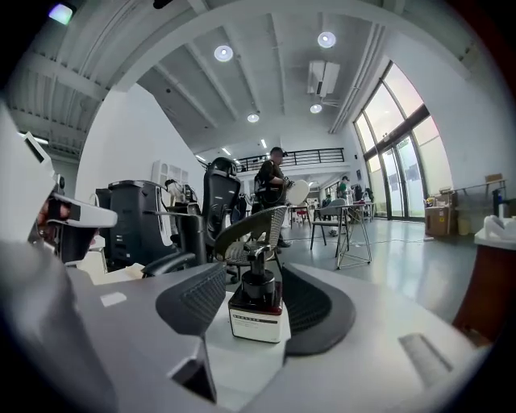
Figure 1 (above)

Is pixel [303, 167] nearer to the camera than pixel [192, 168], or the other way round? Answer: Pixel [192, 168].
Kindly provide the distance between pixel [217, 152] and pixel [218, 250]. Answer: 7.13 m.
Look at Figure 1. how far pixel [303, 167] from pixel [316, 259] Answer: 4.75 m.
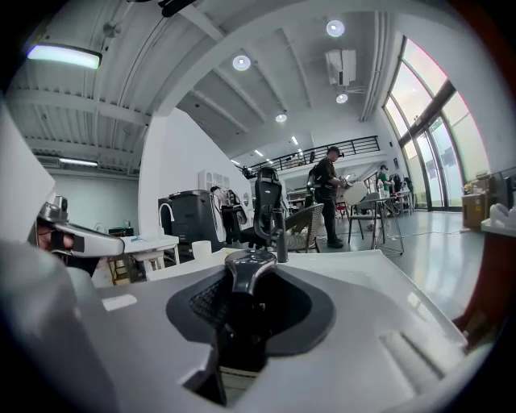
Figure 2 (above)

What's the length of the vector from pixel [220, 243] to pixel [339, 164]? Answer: 5.53 m.
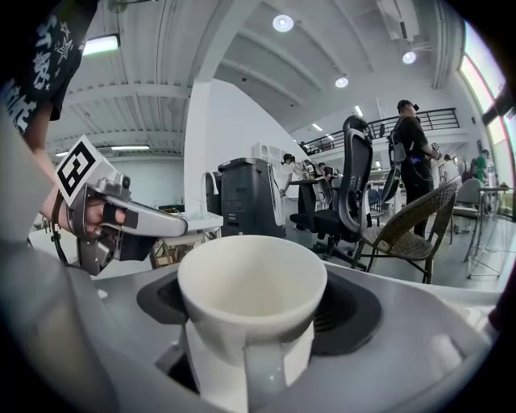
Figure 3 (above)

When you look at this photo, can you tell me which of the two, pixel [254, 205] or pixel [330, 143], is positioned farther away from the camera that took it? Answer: Pixel [330, 143].
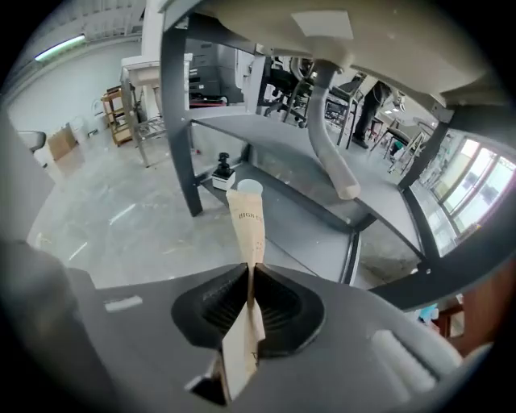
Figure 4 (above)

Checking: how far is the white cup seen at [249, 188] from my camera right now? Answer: 0.38 m.
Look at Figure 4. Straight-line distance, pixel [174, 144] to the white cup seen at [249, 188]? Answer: 0.27 m.
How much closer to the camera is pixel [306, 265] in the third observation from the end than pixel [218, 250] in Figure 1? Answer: 0.29 m.
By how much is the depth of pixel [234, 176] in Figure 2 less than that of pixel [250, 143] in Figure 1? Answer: 1.86 m.
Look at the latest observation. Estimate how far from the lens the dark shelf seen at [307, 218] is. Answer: 0.46 m.
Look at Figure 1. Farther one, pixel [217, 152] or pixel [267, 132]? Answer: Pixel [217, 152].
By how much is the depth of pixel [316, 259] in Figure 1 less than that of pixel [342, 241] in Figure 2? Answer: 0.45 m.
